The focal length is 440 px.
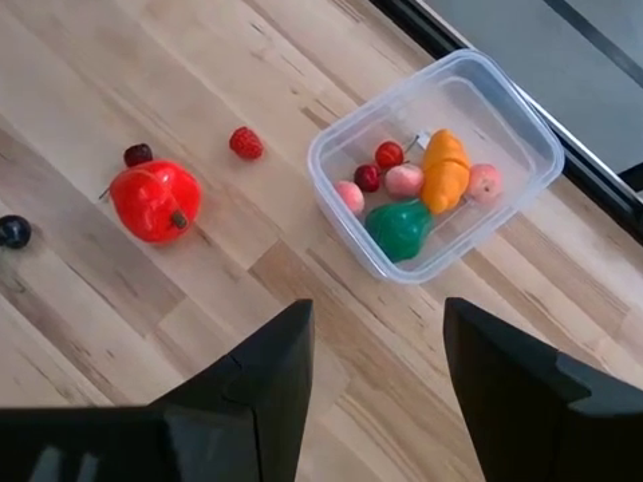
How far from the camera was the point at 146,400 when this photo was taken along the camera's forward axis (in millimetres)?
316

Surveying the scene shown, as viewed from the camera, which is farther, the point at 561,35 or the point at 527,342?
the point at 561,35

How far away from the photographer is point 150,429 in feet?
0.117

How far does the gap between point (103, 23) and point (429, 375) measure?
0.408 m

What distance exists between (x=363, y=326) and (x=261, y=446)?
294 mm

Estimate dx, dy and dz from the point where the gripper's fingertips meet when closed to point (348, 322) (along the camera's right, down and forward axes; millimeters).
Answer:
(6, 47, 241)

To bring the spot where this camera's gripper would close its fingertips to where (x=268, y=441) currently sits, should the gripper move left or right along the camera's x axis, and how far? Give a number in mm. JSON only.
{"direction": "left", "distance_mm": 24}

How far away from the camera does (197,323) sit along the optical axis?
334 millimetres

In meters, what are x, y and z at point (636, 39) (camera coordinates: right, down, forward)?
(1.226, -0.784, 1.610)

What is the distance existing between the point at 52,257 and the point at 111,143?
0.100 m

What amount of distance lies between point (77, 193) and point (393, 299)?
0.264 metres

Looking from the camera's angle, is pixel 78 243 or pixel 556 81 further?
pixel 556 81

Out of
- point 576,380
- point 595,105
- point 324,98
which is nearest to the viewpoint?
point 576,380

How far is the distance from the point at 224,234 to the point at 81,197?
0.371 feet

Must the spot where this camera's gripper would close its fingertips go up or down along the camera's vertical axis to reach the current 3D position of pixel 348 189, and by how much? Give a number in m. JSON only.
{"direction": "up", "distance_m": 0.059}

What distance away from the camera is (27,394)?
1.010ft

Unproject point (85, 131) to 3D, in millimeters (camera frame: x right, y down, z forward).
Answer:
(-190, -88, 359)

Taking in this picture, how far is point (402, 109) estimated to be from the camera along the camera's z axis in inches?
15.86

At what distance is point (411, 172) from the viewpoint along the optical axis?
1.159ft

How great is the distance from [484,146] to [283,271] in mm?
223

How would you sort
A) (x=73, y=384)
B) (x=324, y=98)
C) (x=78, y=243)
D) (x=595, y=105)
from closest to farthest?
(x=73, y=384)
(x=78, y=243)
(x=324, y=98)
(x=595, y=105)

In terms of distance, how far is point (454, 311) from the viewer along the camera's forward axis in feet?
0.314

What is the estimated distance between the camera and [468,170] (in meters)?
0.348

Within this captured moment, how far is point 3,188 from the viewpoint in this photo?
13.38 inches

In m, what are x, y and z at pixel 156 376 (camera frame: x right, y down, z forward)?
(-0.120, 0.099, 0.321)

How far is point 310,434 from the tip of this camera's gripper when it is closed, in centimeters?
25.2

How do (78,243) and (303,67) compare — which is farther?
(303,67)
